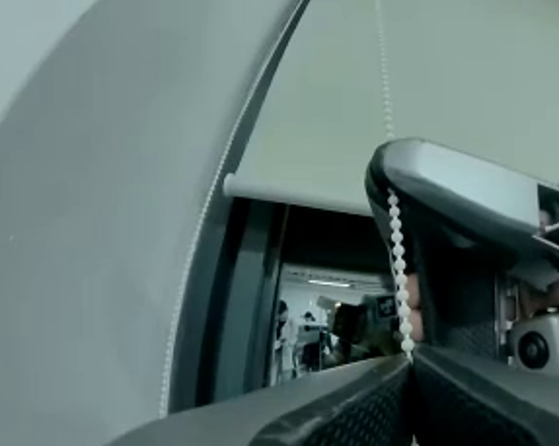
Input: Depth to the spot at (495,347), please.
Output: 12.4 cm.
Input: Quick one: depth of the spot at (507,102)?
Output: 33.9 cm.
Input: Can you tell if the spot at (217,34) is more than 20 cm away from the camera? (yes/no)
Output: Yes.
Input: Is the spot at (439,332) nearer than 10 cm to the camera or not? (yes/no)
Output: No.
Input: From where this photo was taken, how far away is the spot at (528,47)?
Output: 39.9 cm.
